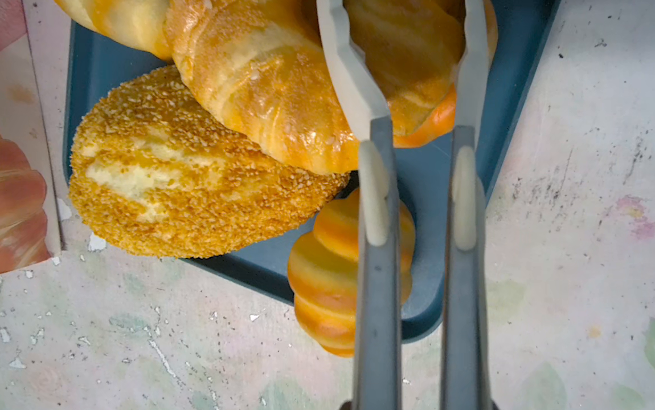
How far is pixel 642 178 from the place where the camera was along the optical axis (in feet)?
0.586

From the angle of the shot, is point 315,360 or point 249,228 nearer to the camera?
point 249,228

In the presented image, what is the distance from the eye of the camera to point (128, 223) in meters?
0.234

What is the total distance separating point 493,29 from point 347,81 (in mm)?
99

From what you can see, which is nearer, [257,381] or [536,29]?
[536,29]

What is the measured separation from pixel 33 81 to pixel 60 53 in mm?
25

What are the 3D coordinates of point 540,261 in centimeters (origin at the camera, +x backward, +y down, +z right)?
(-20.8, 3.2, 12.7)

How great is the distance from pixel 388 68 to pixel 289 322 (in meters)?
0.192

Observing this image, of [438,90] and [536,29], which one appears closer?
[438,90]

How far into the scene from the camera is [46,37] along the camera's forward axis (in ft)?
0.989

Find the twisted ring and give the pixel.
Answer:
(242, 37)

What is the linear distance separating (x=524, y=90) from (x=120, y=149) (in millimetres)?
203

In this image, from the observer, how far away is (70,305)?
35.0cm

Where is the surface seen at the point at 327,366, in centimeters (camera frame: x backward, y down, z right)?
(-27.7, 10.6, 0.3)

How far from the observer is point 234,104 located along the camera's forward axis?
0.174 meters

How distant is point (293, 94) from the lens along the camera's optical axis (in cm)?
15.9

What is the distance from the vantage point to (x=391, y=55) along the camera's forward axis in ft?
0.466

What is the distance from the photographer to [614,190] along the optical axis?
0.608 feet
